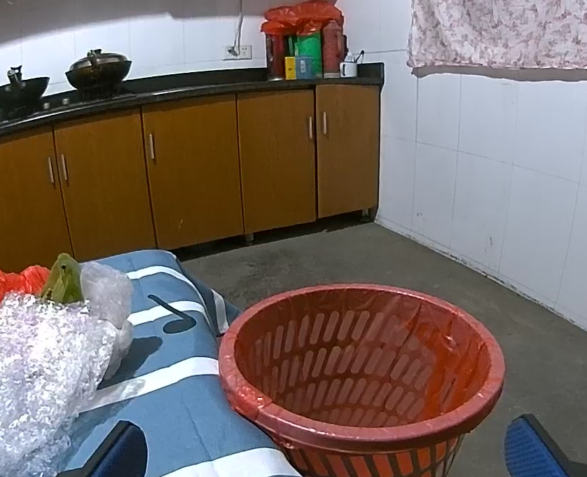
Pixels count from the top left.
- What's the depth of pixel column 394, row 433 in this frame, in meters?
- That's 0.280 meters.
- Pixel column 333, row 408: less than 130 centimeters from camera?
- yes
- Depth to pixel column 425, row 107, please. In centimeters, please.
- 179.4 centimeters, roughly.
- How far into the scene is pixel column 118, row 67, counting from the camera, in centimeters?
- Roughly 170.9 centimeters from the viewpoint.
